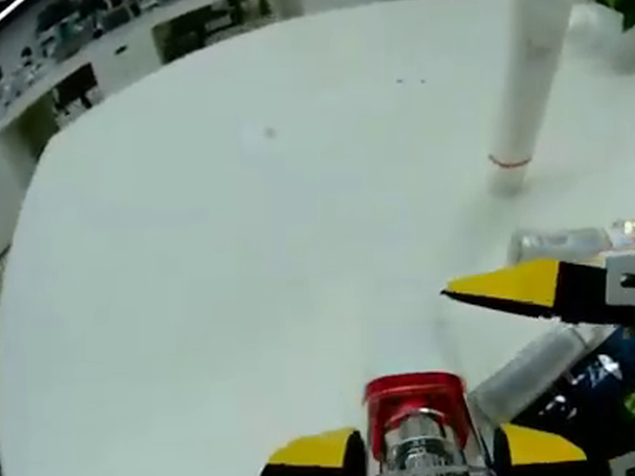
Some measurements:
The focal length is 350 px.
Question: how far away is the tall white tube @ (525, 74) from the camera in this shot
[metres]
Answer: Around 0.207 m.

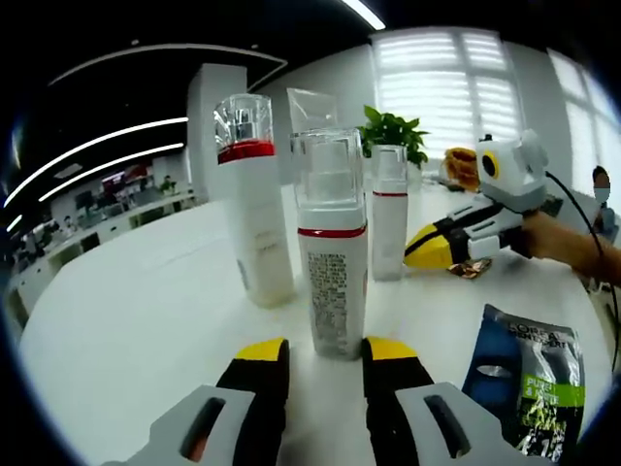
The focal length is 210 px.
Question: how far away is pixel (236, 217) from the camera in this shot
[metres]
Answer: Around 0.135 m.

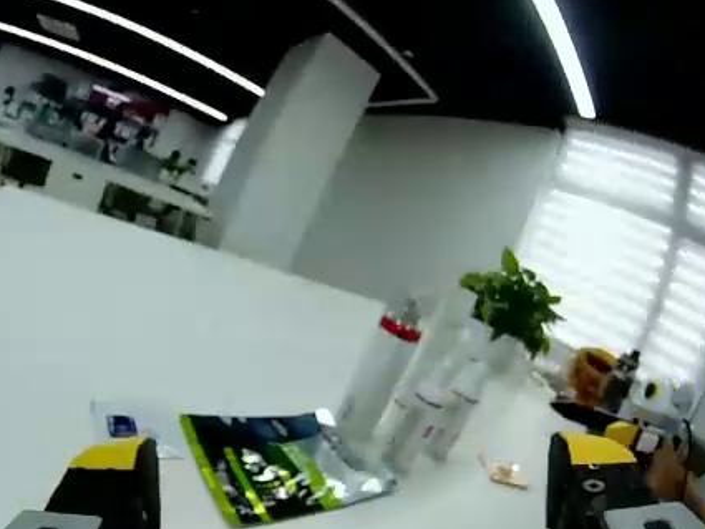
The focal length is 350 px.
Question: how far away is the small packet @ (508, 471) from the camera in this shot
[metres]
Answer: Around 0.360 m.

